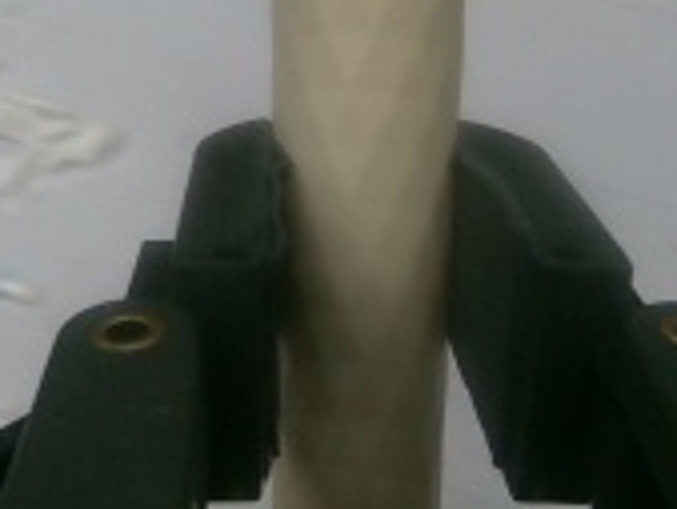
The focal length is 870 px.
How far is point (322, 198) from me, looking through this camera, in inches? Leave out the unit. 3.6
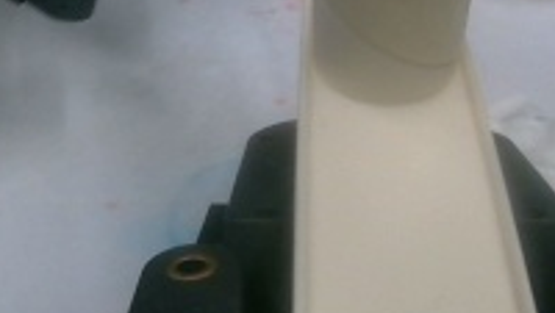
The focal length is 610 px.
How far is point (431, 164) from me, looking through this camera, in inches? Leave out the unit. 3.4
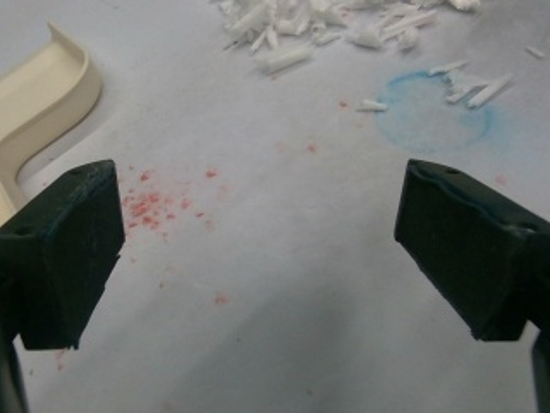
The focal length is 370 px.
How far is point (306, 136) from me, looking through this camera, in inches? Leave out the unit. 6.6
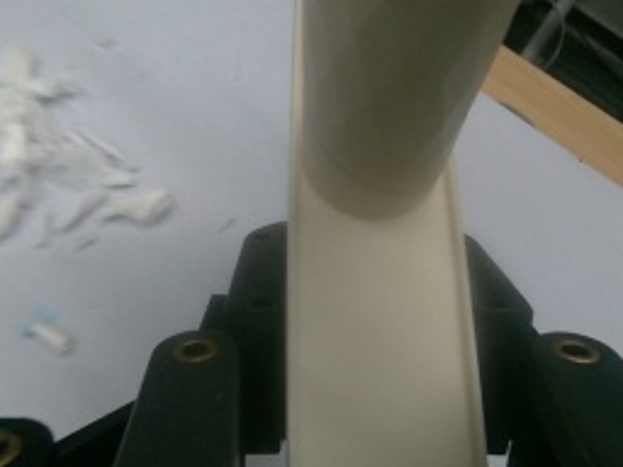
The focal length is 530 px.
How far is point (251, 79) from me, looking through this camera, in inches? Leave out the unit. 11.1
